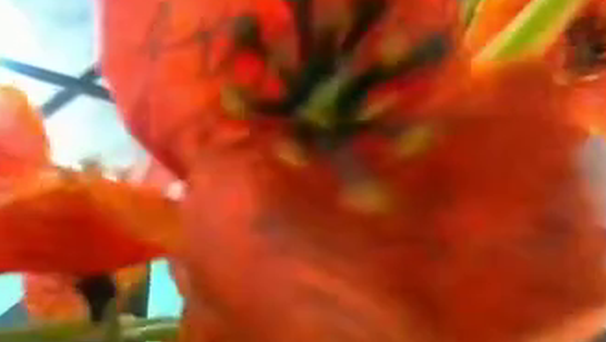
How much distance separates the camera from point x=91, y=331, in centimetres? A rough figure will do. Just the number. 7
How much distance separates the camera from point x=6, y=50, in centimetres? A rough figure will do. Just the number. 217
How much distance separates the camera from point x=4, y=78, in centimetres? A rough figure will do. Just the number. 203
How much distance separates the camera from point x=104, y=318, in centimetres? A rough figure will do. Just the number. 7
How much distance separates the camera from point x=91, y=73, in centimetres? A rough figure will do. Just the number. 208
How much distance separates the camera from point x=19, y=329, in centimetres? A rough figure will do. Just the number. 6
